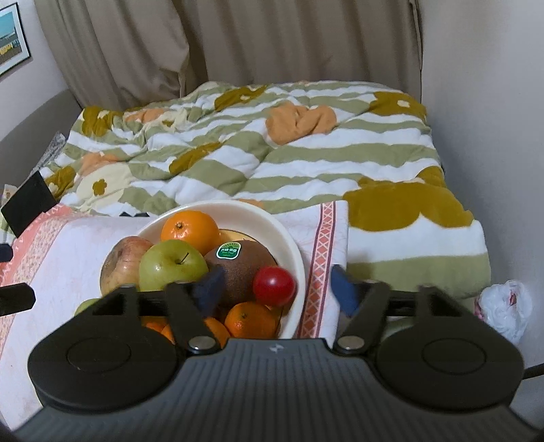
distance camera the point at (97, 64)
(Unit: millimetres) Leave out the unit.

1098

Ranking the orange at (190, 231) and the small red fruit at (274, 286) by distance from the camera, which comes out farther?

orange

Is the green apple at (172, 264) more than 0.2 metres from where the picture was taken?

Nope.

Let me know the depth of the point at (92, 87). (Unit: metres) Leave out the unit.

1.225

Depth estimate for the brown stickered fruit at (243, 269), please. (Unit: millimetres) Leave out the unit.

188

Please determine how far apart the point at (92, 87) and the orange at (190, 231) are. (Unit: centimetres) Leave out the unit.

173.9

